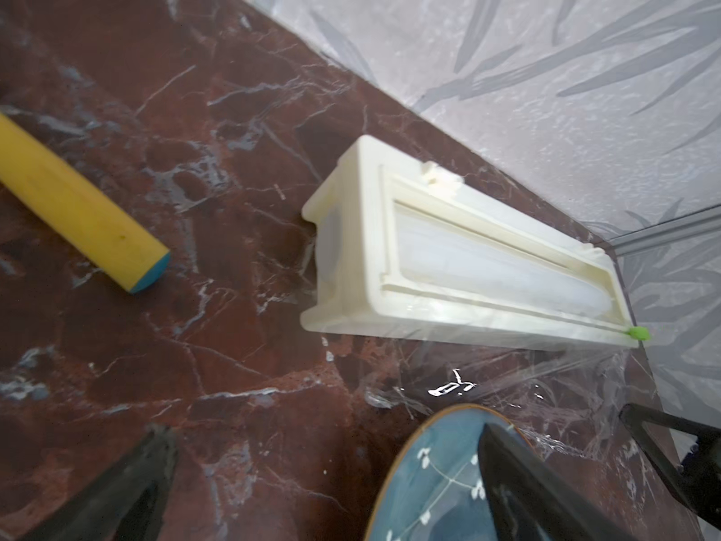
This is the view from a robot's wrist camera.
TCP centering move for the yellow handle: 11.3cm to the left, then 6.0cm up
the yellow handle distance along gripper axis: 6.3cm
